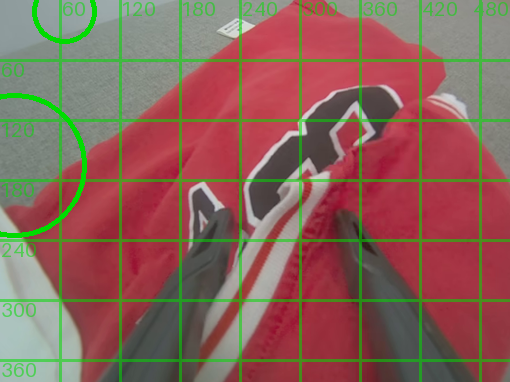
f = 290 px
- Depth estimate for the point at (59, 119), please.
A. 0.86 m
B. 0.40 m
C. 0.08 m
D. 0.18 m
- D. 0.18 m
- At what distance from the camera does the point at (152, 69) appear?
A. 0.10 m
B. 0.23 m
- B. 0.23 m
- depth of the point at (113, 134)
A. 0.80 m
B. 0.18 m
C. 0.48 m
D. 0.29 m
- B. 0.18 m
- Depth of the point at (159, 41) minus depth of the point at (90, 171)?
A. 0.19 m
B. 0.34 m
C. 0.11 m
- C. 0.11 m
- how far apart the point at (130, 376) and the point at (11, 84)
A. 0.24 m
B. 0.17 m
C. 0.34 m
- A. 0.24 m
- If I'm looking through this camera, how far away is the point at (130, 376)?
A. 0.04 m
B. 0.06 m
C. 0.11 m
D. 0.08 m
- B. 0.06 m
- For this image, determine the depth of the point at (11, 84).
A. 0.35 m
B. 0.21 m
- B. 0.21 m
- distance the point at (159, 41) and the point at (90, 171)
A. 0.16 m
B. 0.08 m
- A. 0.16 m
